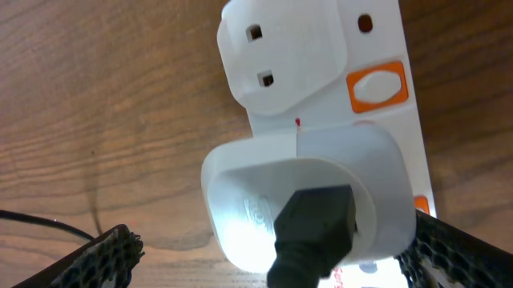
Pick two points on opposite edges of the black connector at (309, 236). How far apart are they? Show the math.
True size ≈ 1.6 cm
Edge pixels: (276, 236), (352, 236)
Size in the image = 352 − 276 = 76 px
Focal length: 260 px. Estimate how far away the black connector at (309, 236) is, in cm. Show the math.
Depth = focal length × true size / size in the image = 260 × 1.6 / 76 = 5.5 cm
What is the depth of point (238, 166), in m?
0.084
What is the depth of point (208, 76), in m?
0.142
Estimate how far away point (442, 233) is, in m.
0.070
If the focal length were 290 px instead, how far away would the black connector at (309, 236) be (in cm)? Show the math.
Depth = focal length × true size / size in the image = 290 × 1.6 / 76 = 6.1 cm
